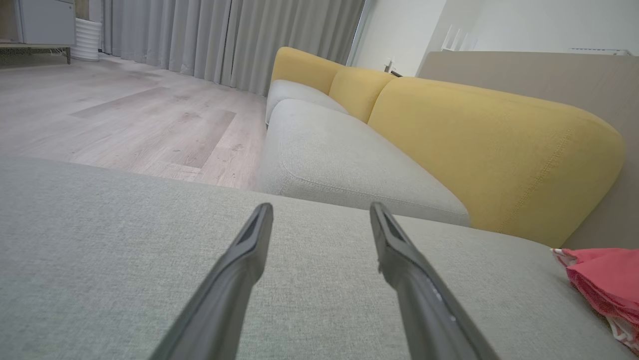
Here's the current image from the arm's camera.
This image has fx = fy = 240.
As for the spot at pixel (338, 315) and the spot at pixel (421, 224), the farther away is the spot at pixel (421, 224).
The distance between the lens and the spot at pixel (161, 47) is 2.84 metres.
In this image, the depth of the spot at pixel (107, 95) is roughly 1.56 metres.
